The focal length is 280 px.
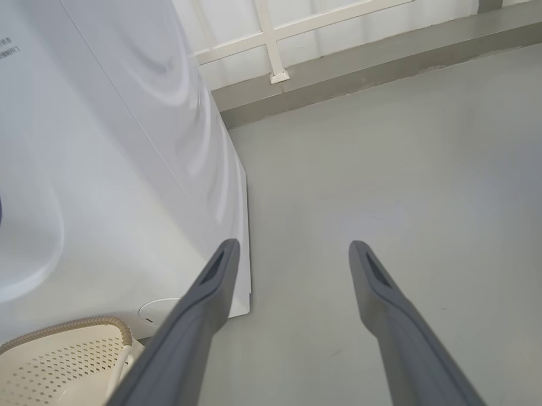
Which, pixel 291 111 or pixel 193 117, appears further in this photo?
pixel 291 111

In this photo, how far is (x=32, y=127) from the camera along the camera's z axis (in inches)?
8.50

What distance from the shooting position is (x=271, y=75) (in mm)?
909

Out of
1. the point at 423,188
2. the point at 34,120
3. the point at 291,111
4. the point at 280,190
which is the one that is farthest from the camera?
the point at 291,111

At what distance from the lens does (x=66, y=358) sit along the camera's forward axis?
17.34 inches

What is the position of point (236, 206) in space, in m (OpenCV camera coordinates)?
(-0.066, 0.007, 0.533)

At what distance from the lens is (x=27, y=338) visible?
1.339ft

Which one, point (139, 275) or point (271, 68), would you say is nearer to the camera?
point (139, 275)

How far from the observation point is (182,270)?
0.351 m

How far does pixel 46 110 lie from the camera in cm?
20.8

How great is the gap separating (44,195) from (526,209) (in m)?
0.666

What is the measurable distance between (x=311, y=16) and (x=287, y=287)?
31.38 inches

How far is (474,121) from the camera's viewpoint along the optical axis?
616mm

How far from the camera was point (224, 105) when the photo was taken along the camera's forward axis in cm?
89.8

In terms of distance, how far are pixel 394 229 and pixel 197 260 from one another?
13.45 inches

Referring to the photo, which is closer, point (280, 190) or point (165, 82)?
point (165, 82)

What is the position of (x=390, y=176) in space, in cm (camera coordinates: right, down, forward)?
(25.7, -5.8, 57.6)

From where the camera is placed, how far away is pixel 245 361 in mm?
405

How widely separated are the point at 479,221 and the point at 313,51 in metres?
0.778

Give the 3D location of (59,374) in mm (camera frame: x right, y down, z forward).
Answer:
(-355, 289, 462)

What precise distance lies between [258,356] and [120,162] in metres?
0.327

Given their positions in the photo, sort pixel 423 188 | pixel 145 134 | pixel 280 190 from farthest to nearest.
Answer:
pixel 280 190
pixel 423 188
pixel 145 134

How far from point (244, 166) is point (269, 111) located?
250 millimetres
